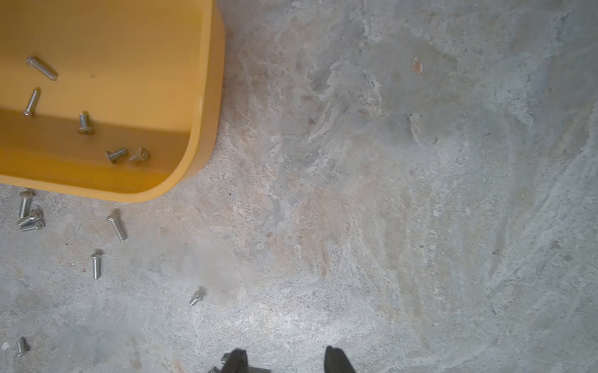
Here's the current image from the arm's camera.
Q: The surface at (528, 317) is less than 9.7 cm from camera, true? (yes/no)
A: No.
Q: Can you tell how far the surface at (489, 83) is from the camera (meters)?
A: 0.226 m or so.
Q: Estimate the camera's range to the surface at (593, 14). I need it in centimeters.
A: 21.9 cm.
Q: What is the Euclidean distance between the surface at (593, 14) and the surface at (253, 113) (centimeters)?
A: About 25.4 cm.
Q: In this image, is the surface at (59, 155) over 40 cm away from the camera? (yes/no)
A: No.
